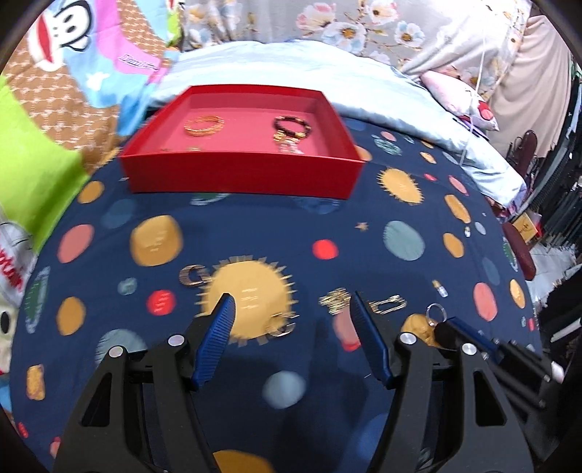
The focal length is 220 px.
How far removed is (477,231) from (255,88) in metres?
0.429

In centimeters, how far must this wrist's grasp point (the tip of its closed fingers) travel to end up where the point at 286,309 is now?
3.0

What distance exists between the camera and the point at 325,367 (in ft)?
0.432

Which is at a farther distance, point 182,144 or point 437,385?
point 182,144

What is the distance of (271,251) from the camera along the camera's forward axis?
18.2 centimetres

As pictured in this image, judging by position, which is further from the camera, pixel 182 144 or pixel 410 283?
pixel 182 144

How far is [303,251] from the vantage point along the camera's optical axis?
7.33 inches

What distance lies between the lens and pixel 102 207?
0.595 feet

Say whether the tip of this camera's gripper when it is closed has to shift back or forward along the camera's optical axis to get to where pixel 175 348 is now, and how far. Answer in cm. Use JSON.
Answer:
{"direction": "back", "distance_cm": 6.4}

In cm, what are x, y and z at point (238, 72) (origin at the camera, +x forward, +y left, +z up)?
(41.2, 12.3, 38.5)

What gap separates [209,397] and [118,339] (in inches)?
3.12

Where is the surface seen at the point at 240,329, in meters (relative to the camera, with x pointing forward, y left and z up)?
(0.140, 0.035, -0.064)

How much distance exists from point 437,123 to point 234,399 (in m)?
0.691

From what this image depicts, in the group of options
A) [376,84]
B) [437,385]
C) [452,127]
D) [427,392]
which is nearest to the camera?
[427,392]

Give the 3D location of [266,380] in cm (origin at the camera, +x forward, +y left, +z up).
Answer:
(12.2, 1.6, -9.2)

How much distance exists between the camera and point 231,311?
0.109 m

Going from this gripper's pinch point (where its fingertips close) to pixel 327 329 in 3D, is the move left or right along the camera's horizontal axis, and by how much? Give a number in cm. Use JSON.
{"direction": "right", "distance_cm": 2.6}

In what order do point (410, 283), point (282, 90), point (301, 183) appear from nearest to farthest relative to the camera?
point (410, 283) < point (301, 183) < point (282, 90)

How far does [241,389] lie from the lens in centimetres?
11.5

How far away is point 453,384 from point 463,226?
0.908 feet

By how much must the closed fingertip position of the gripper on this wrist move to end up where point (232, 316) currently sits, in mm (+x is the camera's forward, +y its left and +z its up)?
(-19, 31, -8)

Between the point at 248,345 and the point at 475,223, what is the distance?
35.2cm

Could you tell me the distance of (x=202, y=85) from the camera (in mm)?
305

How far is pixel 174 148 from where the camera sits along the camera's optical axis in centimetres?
25.4

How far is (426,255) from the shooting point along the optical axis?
0.202 m

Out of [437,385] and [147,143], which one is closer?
[437,385]

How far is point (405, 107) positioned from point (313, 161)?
48.6 centimetres
